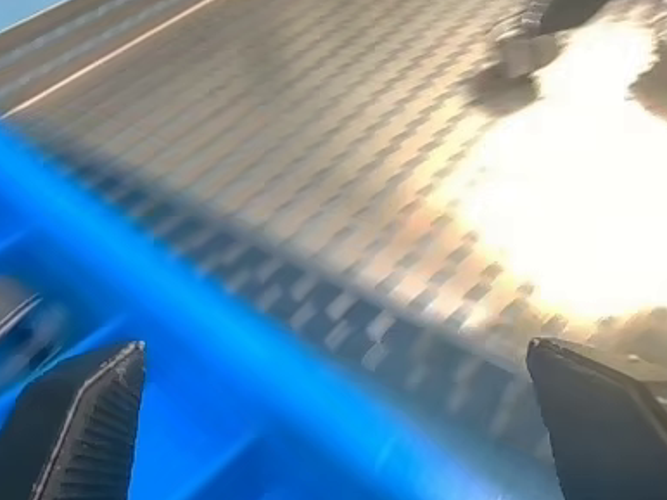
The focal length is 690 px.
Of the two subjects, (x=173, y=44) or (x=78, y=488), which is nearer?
(x=78, y=488)

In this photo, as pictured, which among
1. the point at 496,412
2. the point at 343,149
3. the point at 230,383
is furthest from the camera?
the point at 343,149

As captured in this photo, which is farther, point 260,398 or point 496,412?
point 496,412

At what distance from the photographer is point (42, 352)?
195 millimetres

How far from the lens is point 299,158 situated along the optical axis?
1.055 feet

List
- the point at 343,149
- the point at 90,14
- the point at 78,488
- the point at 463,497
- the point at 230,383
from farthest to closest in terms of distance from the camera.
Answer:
the point at 90,14 → the point at 343,149 → the point at 230,383 → the point at 463,497 → the point at 78,488

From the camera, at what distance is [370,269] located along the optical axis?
26.9cm

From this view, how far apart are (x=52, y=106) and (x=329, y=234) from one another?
0.591ft

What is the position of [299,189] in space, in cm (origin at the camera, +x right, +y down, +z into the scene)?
(-1.5, -2.6, 30.4)

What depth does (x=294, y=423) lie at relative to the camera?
0.150 meters

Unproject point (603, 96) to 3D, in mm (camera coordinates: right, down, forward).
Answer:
(137, -78, 366)

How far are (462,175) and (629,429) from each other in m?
0.242

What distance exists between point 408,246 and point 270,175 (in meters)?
0.075

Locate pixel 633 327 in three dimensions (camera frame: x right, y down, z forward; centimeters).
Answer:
(10.6, 2.8, 25.1)

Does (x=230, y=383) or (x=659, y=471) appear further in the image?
(x=230, y=383)

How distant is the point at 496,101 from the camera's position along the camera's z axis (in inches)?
14.17

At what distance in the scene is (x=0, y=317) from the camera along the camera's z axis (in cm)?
19.4

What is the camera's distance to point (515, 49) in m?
0.354

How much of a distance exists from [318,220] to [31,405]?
220 millimetres

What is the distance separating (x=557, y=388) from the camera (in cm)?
9.9

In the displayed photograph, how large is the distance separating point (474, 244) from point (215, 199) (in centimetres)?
11.2

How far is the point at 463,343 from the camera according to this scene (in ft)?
0.794

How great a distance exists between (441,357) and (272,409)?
0.098m
